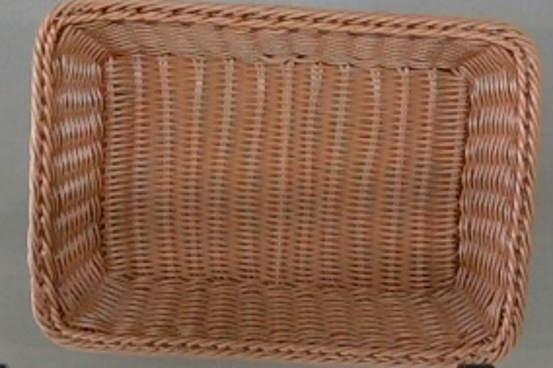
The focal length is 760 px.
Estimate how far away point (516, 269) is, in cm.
51.4
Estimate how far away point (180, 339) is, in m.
0.523
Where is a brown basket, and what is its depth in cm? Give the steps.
Position in the image: (287, 184)
Edges: (32, 169), (531, 196)
Apparent size = sqrt((531 - 32)**2 + (196 - 169)**2) = 500 px
Real size ~ 33.7 cm
Depth = focal length * real size / apparent size = 760 * 33.7 / 500 = 51.2 cm
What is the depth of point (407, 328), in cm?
54.0
